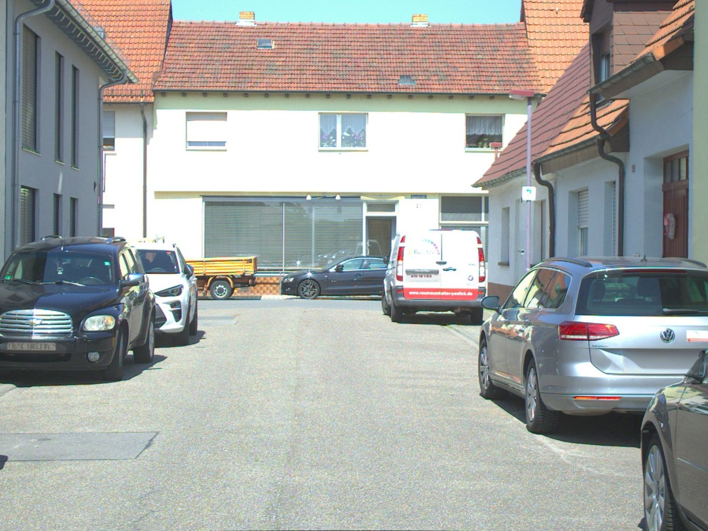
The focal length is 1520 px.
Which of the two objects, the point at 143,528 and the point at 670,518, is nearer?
the point at 670,518

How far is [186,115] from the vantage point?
4860 centimetres

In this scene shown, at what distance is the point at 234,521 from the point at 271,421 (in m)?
4.82

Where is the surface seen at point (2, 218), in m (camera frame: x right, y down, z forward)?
(-5.62, -0.75, 24.18)

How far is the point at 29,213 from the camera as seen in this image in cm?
2576

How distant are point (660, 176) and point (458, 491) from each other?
12436 millimetres

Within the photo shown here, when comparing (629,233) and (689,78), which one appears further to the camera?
(629,233)

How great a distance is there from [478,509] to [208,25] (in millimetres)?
45188

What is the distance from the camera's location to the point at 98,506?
29.6 feet

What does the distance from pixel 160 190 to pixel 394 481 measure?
3946 cm

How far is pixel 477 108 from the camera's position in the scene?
160ft

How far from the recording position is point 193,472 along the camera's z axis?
34.0 feet

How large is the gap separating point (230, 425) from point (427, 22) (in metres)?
41.6

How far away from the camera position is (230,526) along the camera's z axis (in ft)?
27.1

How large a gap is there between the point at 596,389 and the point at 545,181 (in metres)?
20.1

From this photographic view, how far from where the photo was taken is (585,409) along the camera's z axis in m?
11.8

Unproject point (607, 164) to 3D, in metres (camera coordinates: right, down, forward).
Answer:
(4.18, -1.65, 25.01)

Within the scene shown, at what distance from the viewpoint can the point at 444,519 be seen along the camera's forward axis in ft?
28.3

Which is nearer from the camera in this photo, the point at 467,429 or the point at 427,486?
the point at 427,486

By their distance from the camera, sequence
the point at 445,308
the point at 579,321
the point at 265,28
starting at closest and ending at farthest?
the point at 579,321
the point at 445,308
the point at 265,28

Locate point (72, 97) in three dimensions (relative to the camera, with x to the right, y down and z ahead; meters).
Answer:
(-5.84, -3.47, 31.38)

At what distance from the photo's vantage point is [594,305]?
12062 millimetres

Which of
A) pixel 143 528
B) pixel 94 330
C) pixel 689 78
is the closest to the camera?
pixel 143 528
